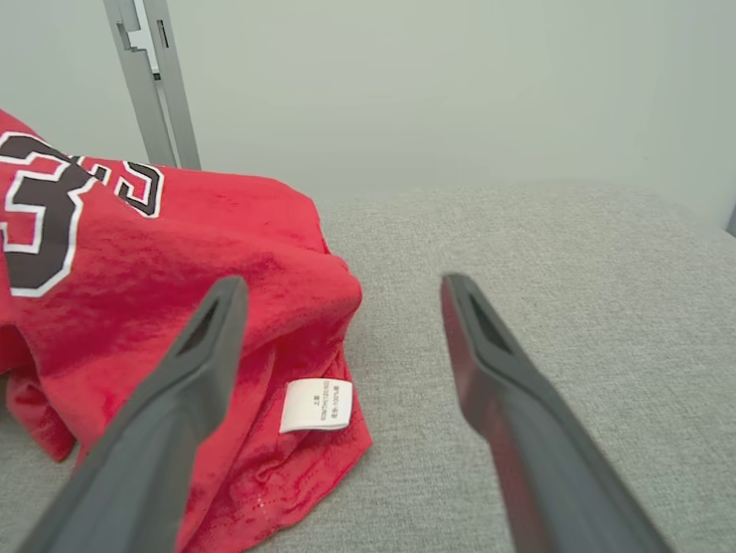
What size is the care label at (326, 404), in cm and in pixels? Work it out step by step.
Real size ≈ 3.0 cm
Opposite edges: (284, 406), (351, 403)
Size in the image = √((351 - 284)² + (406 - 403)²) = 67 px
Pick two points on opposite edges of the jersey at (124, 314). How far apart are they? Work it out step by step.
Real size ≈ 16.1 cm
Opposite edges: (38, 443), (219, 174)
Size in the image = √((219 - 38)² + (443 - 174)²) = 324 px
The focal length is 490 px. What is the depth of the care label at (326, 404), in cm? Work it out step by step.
Distance from the camera = focal length × real size / size in the image = 490 × 3.0 / 67 = 21.9 cm
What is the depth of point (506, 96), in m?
0.733
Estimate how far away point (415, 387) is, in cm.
24.8
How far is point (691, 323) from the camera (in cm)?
28.1
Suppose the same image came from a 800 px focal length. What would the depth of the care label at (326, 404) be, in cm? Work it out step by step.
Distance from the camera = focal length × real size / size in the image = 800 × 3.0 / 67 = 35.8 cm
